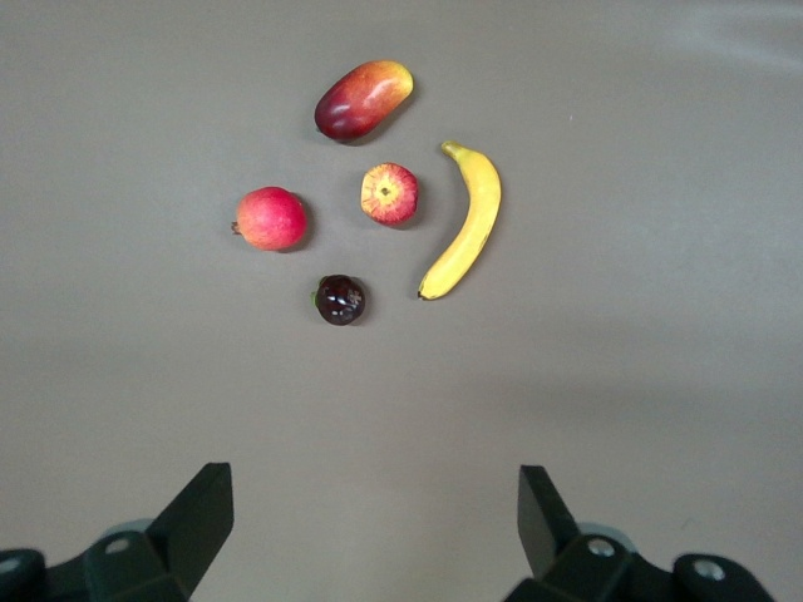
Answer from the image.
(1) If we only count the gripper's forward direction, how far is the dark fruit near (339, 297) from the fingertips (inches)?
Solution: 16.1 inches forward.
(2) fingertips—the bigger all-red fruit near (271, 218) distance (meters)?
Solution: It's 0.442 meters.
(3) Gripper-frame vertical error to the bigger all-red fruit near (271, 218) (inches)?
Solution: The gripper's vertical error to the bigger all-red fruit near (271, 218), expressed in its own frame, is 5.0 inches up.
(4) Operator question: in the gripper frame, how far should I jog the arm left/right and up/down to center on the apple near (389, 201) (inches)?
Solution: Aligning the claw with the apple near (389, 201) in the gripper's frame takes 0.3 inches to the left and 5.7 inches up.
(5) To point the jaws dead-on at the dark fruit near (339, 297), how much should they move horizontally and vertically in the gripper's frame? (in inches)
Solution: In the end effector's frame, pointing the fingers straight at the dark fruit near (339, 297) calls for a shift of 2.7 inches to the left and 1.4 inches up.
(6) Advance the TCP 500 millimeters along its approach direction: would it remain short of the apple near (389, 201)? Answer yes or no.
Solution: no
